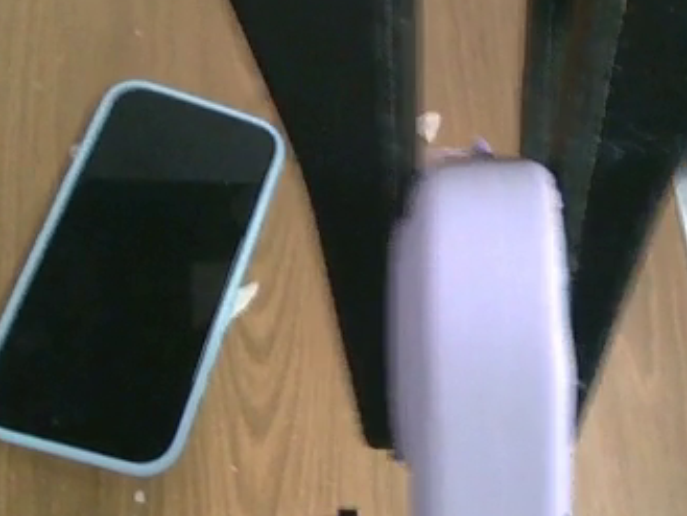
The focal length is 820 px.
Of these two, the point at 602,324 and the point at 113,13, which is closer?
the point at 602,324

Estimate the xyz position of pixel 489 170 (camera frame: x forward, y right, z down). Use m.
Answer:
(0.066, 0.012, -0.007)

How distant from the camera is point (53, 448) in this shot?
29.5 cm

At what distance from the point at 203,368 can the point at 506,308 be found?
260mm

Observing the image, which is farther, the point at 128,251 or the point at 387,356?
the point at 128,251

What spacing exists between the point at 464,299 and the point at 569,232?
1.7 cm

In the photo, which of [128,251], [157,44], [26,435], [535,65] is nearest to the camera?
[535,65]

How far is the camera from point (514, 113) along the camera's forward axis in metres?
0.385

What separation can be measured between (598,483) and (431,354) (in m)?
0.294

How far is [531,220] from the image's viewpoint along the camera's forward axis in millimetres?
63

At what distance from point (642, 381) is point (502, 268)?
1.019 ft

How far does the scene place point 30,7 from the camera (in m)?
0.370

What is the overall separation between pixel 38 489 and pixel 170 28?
201mm

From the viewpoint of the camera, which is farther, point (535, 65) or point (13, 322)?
point (13, 322)

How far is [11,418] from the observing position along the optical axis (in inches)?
11.69

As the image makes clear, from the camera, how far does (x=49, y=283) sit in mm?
317

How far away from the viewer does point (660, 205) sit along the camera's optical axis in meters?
0.071

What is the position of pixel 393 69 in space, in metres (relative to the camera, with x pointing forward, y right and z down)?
(0.067, 0.004, -0.015)

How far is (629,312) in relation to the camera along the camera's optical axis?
357 mm

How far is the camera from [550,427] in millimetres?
62

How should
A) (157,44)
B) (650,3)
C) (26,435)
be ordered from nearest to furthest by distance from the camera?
(650,3), (26,435), (157,44)

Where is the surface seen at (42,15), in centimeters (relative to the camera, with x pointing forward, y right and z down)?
(36.9, -12.8, -10.4)
